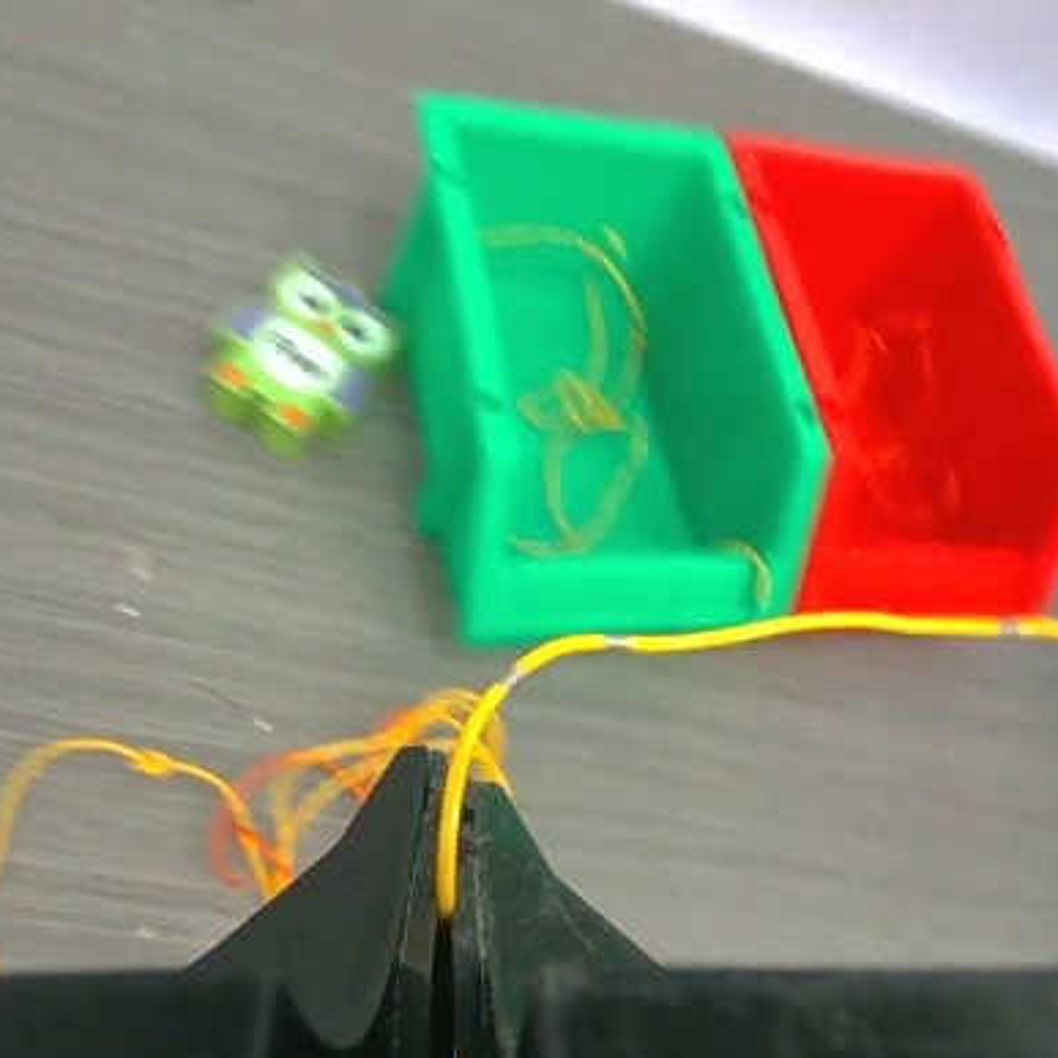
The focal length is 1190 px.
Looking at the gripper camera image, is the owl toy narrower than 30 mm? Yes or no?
No
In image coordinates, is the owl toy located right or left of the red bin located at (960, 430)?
left
